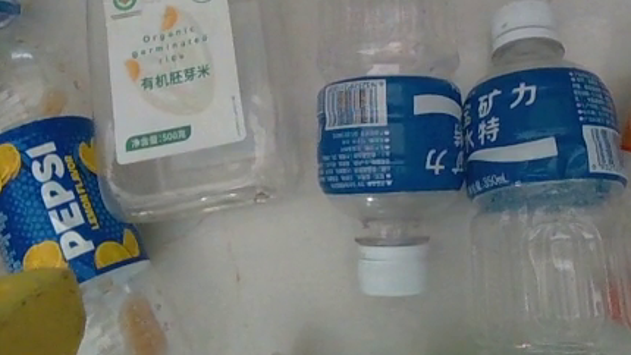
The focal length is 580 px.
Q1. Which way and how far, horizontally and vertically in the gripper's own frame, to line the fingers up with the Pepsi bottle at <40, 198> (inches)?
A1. Left 5.5 inches, down 3.2 inches

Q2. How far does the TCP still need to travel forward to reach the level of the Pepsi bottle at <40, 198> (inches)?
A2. Approx. 5.2 inches

